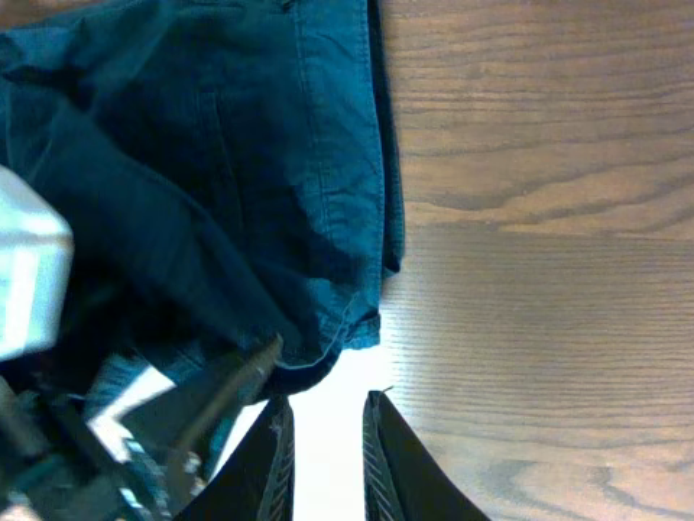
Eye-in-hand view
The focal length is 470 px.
[request] Please determine whether point (584, 368) is closer to the camera than point (155, 264).
[reply] no
[request] Measure the straight-line distance from point (155, 264) to point (340, 239).
[reply] ~124 mm
[request] Is it point (83, 269) or point (320, 308) that's closer to the camera?
[reply] point (83, 269)
[request] the depth at point (691, 471)?
[reply] ~366 mm
[request] Judge whether point (340, 239) lies more than 200 mm away from the camera.
[reply] yes
